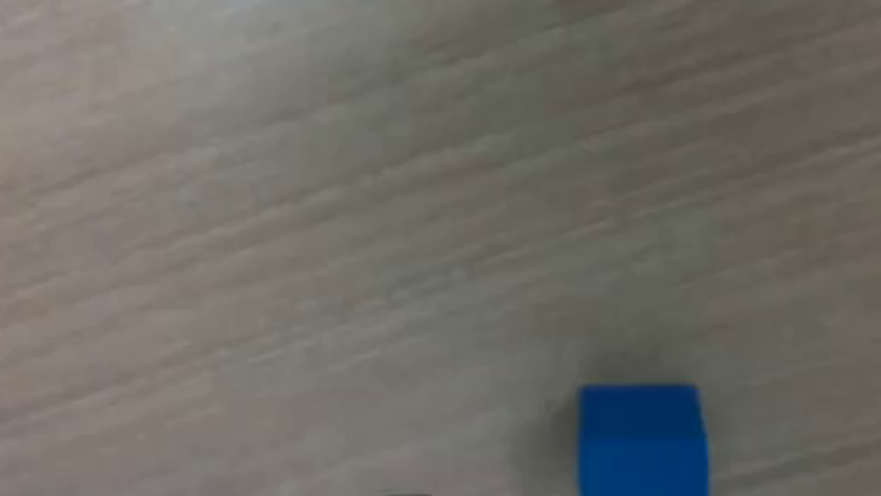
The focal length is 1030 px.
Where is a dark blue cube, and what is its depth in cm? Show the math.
Pixel: (644, 471)
Endpoints: (579, 471), (707, 471)
Span in pixels = 707 - 579 = 128 px
Actual span ≈ 2.4 cm
Depth = focal length * actual span / span in pixels = 1030 * 2.4 / 128 = 19.3 cm
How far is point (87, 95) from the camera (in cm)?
22.3
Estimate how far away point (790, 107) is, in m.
0.214
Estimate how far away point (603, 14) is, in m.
0.213
